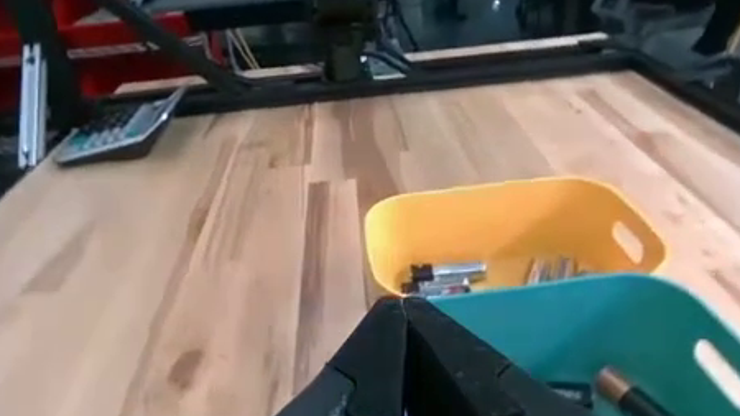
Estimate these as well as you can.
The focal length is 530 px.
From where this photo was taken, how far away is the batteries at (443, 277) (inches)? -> 14.1 in
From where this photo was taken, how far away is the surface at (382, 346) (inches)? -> 3.1 in
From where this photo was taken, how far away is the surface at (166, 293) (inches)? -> 14.7 in
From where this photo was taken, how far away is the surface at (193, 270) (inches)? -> 15.6 in
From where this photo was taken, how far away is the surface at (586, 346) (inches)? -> 10.6 in
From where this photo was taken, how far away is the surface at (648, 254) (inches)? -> 11.4 in
